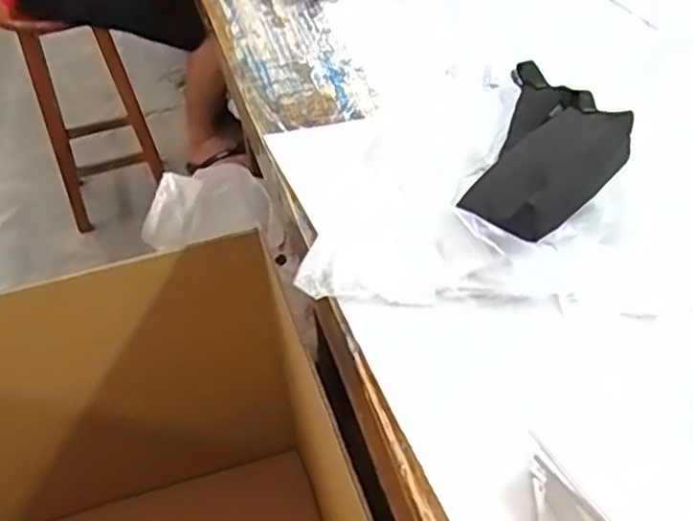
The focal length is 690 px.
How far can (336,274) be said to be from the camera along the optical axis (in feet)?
2.169

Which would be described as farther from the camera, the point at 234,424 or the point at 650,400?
the point at 234,424

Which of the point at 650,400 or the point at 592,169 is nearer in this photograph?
the point at 650,400

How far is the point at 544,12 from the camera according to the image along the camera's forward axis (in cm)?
115.8

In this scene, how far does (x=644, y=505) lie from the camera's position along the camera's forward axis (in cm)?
51.0

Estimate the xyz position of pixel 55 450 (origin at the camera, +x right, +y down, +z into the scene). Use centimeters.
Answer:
(-48.3, 31.5, 114.4)

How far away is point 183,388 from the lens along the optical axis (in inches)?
44.95

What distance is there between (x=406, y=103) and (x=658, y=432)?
50.9cm

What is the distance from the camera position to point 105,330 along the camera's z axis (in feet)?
3.318

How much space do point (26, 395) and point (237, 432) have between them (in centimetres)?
36.4

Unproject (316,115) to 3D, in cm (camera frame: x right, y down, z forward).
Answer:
(-4.1, -19.6, 93.6)

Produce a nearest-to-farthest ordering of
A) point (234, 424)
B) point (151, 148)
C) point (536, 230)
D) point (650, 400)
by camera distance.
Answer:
point (650, 400)
point (536, 230)
point (234, 424)
point (151, 148)

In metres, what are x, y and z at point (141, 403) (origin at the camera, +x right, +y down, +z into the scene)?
(-0.341, 0.237, 1.146)

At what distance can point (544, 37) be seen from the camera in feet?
3.538

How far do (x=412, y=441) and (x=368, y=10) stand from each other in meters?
0.891

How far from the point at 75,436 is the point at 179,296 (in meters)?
0.341

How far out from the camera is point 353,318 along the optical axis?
24.62 inches

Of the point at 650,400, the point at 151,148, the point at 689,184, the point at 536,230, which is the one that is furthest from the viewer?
the point at 151,148

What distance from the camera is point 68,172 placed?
2.193 metres

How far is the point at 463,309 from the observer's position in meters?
0.624

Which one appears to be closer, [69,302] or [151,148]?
[69,302]

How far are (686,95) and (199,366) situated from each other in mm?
816

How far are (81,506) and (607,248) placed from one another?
1.060m
